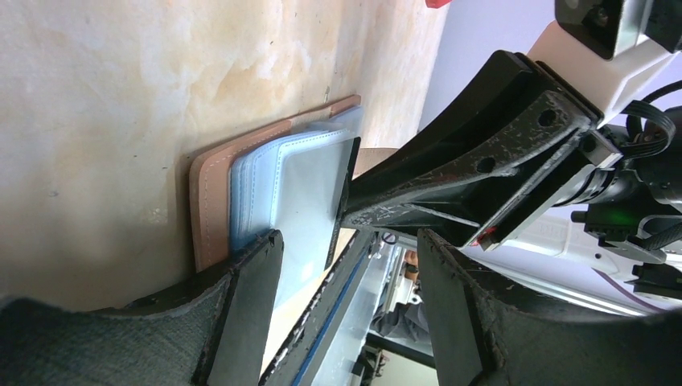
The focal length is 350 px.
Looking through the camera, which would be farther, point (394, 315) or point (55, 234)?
point (394, 315)

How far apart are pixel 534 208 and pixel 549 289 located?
2.537 ft

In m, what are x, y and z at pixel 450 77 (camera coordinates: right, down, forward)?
(0.229, -0.254, 0.764)

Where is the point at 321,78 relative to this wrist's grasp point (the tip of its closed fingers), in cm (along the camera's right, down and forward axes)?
(-1.2, -7.4, 1.6)

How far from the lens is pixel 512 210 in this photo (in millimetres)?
197

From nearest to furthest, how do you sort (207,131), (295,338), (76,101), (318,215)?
(76,101)
(207,131)
(318,215)
(295,338)

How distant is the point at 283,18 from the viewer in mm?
119

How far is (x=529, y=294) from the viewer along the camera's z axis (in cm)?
8.1

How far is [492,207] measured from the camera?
0.192m

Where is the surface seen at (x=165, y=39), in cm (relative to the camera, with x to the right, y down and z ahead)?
(-4.0, -3.4, 7.6)

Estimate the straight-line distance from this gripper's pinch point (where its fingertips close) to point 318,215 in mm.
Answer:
30

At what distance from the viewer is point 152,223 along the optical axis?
0.088m

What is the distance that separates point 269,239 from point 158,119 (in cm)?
6.4

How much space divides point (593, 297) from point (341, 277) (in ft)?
2.417

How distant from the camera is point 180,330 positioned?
0.062 meters

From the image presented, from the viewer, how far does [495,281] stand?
0.296ft

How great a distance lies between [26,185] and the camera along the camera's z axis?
0.058 meters

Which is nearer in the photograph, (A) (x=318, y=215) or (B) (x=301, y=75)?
(B) (x=301, y=75)

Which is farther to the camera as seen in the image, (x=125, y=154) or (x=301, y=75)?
(x=301, y=75)

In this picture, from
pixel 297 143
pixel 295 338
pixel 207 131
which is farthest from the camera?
pixel 295 338

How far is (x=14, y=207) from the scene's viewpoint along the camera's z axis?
2.24 inches

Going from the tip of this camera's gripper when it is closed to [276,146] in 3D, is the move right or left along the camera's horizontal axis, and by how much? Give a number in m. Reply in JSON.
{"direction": "left", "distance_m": 0.025}

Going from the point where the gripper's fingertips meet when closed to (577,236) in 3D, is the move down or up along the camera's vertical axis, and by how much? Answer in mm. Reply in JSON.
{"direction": "down", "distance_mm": 40}

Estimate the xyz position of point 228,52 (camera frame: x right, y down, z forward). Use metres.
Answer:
(-0.033, -0.039, 0.097)

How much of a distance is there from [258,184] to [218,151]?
0.022m

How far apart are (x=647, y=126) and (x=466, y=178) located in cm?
12.5

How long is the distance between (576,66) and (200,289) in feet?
0.614
